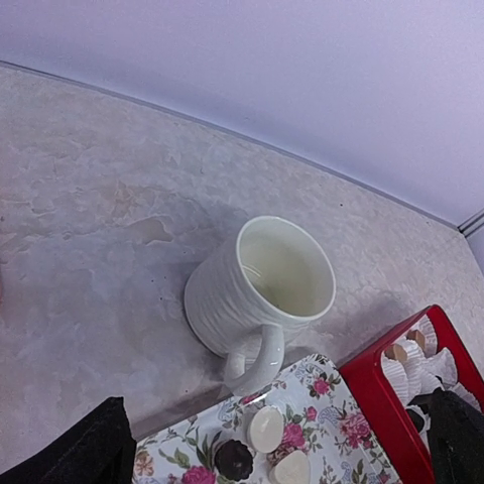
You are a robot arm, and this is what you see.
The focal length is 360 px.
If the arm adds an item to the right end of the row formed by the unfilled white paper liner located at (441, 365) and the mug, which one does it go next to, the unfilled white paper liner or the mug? The unfilled white paper liner
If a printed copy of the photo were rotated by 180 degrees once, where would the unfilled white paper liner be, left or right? Left
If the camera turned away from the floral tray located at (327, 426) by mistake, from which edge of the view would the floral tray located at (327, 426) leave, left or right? Right
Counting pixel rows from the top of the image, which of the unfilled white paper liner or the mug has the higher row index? The unfilled white paper liner
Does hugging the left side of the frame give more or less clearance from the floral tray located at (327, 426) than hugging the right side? More
